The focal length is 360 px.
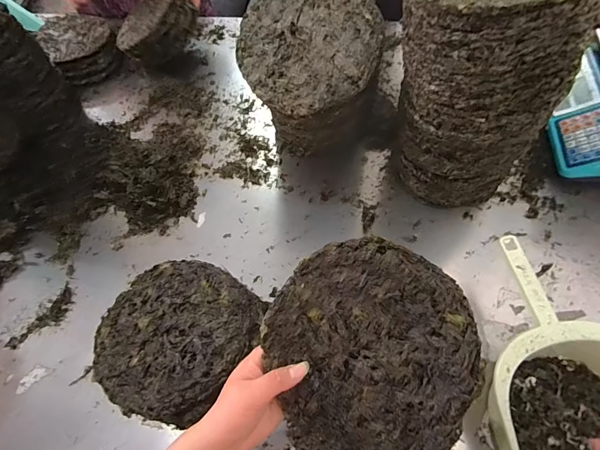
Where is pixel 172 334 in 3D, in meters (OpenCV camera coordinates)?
(-0.166, 0.142, 0.464)

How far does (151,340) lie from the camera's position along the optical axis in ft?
1.516

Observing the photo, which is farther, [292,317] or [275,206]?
[275,206]

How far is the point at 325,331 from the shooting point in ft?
1.121

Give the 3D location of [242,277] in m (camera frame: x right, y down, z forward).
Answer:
(-0.098, 0.091, 0.617)

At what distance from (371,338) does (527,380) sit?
32.2cm

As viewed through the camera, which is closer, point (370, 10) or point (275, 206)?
point (370, 10)

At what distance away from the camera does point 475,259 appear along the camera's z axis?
617 millimetres

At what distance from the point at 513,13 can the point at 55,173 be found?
83.3 cm

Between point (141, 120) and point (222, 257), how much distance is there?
429 mm

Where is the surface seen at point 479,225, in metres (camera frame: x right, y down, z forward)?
(0.326, 0.000, 0.652)

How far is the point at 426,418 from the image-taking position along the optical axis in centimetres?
31.7

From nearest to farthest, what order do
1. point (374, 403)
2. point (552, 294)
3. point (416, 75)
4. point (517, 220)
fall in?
point (374, 403) < point (416, 75) < point (552, 294) < point (517, 220)

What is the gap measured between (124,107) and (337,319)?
78.9 centimetres

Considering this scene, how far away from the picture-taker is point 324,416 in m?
0.339

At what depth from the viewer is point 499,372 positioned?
439 millimetres

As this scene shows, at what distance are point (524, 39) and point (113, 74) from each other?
0.931 metres

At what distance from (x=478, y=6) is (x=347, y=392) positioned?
0.380 meters

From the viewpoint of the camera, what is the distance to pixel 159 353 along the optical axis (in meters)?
0.450

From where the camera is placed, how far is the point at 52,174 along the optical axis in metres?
0.751

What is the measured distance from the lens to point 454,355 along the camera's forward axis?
317mm

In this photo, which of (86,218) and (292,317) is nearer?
(292,317)

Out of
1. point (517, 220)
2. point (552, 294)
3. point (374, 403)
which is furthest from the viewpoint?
point (517, 220)
